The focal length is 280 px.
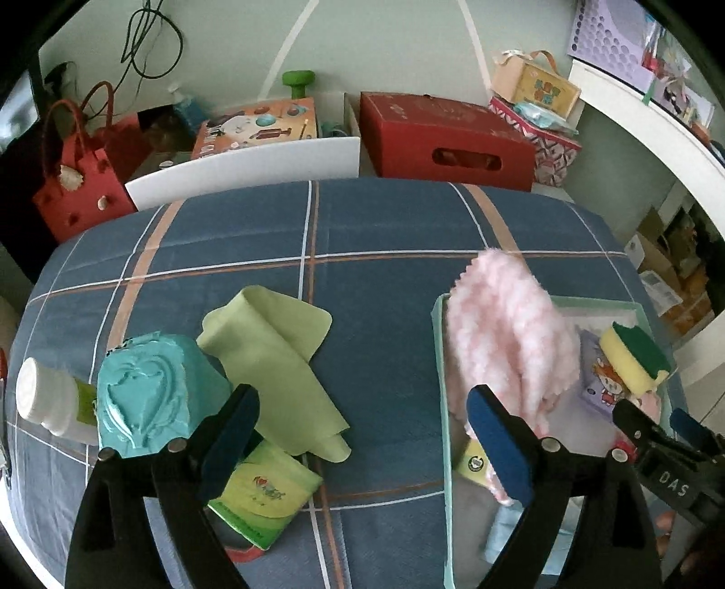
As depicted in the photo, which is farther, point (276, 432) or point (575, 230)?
point (575, 230)

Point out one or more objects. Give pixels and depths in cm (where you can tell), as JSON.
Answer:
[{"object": "white-capped bottle", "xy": [50, 399]}, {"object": "green packet", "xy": [263, 494], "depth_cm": 13.0}, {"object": "red box", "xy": [444, 141], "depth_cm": 40.3}, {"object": "light green cloth", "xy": [277, 363], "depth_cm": 19.6}, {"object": "pale green tray", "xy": [438, 363], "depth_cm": 19.5}, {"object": "green-and-yellow sponge", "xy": [636, 358]}]

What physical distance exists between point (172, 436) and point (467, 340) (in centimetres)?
18.4

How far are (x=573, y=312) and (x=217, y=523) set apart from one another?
37.0cm

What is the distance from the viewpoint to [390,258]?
268 millimetres

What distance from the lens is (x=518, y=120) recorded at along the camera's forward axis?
0.44 m

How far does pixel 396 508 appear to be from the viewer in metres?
0.15

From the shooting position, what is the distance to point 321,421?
0.580 feet

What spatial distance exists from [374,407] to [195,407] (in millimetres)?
122

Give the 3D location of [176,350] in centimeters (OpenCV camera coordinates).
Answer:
(-9.8, 2.1, 12.4)

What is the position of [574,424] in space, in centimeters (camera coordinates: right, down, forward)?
(19.1, 10.1, 17.9)

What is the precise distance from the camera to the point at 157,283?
0.24 m

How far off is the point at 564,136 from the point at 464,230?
0.51 meters

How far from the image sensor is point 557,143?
0.44m

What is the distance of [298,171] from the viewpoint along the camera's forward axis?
367 mm

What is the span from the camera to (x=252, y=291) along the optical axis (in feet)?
0.72

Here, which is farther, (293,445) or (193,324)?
(193,324)

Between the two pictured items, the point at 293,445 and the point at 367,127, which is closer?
the point at 293,445
